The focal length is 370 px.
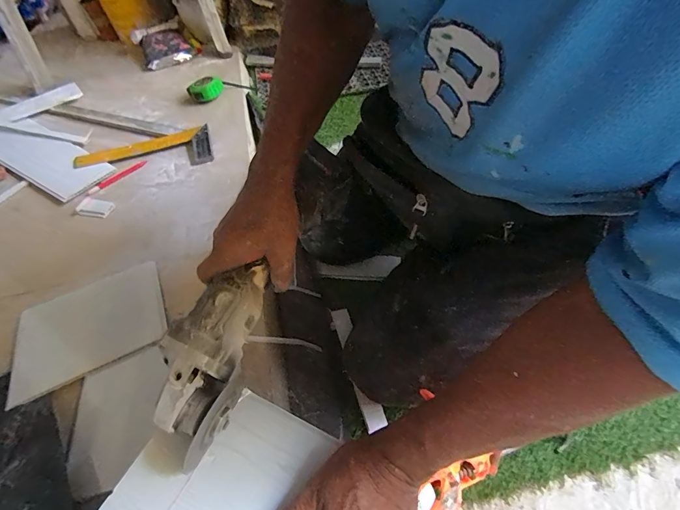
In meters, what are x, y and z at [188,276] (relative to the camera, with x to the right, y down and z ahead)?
(-0.252, 0.035, 0.613)

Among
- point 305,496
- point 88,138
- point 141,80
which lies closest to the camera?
point 305,496

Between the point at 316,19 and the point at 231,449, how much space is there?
0.431 meters

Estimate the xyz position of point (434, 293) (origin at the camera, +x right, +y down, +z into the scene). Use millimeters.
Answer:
(106, 43, 412)

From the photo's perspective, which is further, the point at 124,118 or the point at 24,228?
the point at 124,118

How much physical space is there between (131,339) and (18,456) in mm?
170

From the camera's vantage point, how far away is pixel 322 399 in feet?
1.714

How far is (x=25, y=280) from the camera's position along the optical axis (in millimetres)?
638

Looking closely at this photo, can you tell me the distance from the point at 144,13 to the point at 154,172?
0.899 metres

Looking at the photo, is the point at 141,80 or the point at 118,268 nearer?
the point at 118,268

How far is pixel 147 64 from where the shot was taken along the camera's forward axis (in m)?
1.198

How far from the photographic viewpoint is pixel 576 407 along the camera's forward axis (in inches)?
10.06

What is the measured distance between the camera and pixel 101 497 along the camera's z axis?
16.30 inches

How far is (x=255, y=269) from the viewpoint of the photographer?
396 mm

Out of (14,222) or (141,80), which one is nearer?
(14,222)

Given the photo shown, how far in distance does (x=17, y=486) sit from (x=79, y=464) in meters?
0.054

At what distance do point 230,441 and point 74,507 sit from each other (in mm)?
206

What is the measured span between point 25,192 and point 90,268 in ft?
1.047

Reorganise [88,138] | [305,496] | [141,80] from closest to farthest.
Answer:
[305,496], [88,138], [141,80]

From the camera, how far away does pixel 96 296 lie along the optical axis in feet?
1.931

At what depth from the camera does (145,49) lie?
1224 mm

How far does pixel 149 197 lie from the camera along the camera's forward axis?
756 millimetres

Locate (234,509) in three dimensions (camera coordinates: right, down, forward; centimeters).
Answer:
(-9.6, 23.0, 33.3)
